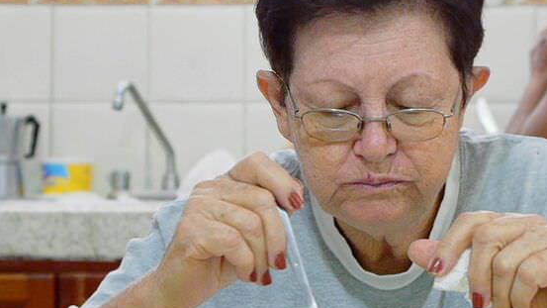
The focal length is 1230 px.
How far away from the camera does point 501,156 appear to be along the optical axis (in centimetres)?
142

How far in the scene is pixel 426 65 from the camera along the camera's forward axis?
124 cm

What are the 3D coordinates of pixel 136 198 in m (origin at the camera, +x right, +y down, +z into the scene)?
(-0.33, 0.11, 3.04)

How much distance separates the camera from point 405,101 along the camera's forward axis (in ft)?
4.03

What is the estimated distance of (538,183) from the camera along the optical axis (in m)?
1.38

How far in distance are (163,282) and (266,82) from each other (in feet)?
0.96

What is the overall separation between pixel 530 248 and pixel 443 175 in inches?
10.2

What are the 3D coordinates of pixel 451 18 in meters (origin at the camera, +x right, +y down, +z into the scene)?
(0.19, -0.14, 1.28)

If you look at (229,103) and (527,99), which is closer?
(527,99)

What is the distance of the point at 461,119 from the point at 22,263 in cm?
138

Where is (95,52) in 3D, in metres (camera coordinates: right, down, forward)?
(-0.45, -0.26, 3.18)

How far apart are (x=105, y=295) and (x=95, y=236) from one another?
118cm

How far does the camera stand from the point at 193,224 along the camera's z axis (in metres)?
1.12

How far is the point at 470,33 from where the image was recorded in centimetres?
131

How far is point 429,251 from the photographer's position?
1049 mm

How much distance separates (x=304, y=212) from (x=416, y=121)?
0.23 meters

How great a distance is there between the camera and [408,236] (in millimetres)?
1330

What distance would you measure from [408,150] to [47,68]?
6.90 ft

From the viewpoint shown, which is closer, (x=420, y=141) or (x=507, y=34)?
(x=420, y=141)

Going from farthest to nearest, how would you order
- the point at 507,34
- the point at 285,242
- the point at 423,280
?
1. the point at 507,34
2. the point at 423,280
3. the point at 285,242

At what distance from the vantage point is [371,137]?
121 cm

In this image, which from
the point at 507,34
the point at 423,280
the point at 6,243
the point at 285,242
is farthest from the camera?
the point at 507,34

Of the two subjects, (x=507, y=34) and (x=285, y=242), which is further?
(x=507, y=34)
